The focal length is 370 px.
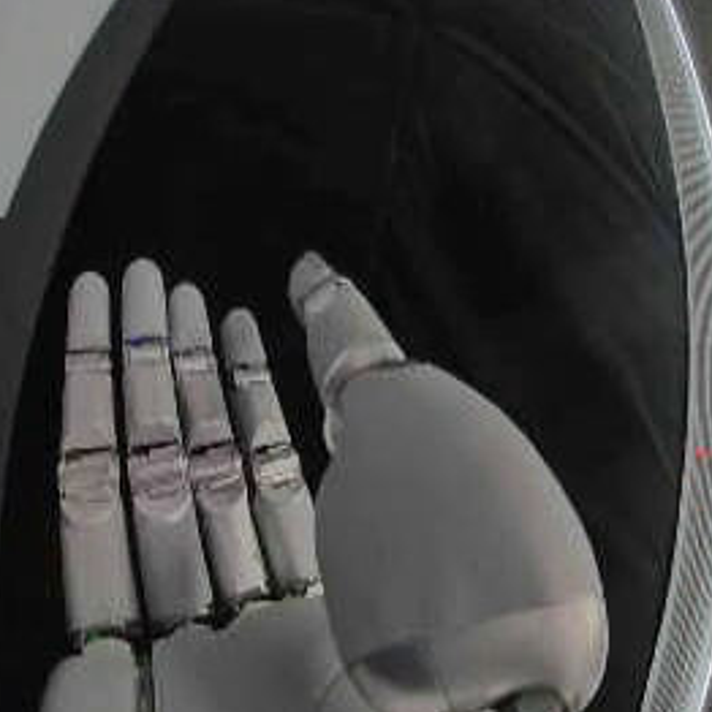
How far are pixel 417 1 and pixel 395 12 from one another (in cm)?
11.5

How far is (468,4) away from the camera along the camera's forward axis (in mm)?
958

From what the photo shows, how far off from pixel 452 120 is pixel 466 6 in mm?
428

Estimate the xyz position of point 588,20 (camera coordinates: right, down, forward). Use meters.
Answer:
(1.100, -1.269, 1.263)

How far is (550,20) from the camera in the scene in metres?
1.13

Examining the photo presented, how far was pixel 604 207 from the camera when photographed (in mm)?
1076

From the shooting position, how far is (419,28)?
86.6 centimetres

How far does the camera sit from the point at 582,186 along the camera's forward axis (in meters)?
1.04

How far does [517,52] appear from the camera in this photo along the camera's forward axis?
1009 mm

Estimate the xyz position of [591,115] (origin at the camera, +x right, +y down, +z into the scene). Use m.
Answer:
(0.893, -0.735, 1.124)

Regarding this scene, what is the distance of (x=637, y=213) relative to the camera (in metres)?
1.17

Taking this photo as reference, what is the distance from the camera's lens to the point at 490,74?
946mm

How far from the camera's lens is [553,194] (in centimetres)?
97.8

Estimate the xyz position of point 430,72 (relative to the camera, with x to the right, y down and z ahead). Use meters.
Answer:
(0.204, -0.606, 0.861)
